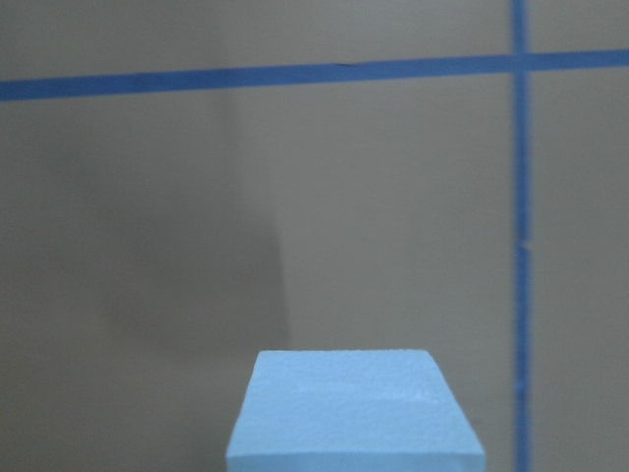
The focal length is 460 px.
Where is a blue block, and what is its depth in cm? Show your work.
Position in the image: (354, 413)
Opposite edges: (241, 411), (463, 411)
Size in the image = 463 - 241 = 222 px
Real size: about 6.8 cm
Depth = focal length * real size / size in the image = 460 * 6.8 / 222 = 14.1 cm
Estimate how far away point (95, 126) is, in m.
0.232
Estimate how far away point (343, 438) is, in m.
0.127
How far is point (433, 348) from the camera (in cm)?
26.2
